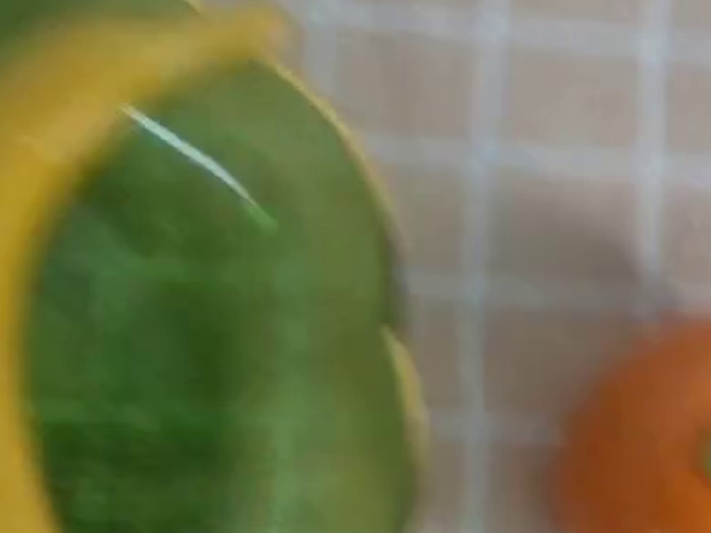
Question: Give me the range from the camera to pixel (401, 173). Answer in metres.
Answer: 0.424 metres

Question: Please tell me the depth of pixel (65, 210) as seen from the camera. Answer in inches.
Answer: 14.5 inches

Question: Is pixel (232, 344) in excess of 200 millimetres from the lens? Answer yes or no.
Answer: yes

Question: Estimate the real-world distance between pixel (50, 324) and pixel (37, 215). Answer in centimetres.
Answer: 4.2 centimetres

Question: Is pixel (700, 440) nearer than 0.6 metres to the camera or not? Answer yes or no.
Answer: yes

